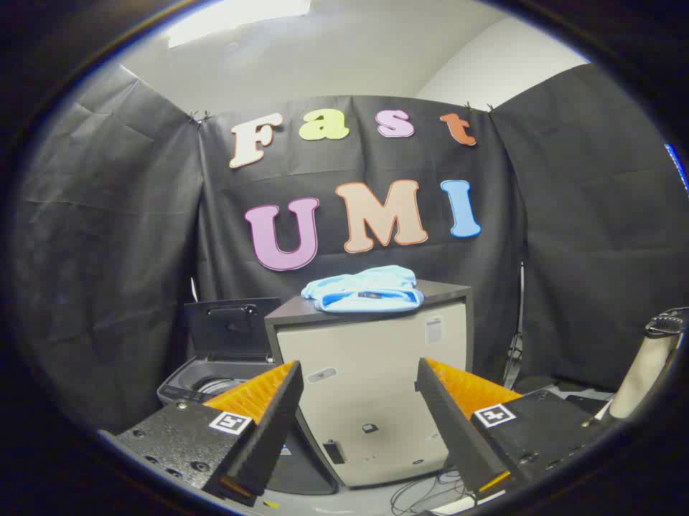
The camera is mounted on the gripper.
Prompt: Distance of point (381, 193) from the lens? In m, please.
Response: Maybe 0.876m.

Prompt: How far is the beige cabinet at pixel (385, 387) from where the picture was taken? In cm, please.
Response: The beige cabinet at pixel (385, 387) sits about 35.2cm away.

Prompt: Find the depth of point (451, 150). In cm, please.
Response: That's 91.2cm.

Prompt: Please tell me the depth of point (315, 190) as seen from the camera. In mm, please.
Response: Close to 866mm.

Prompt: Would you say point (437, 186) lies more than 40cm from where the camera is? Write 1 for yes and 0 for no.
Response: 1

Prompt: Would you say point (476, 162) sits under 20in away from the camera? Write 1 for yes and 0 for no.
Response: 0

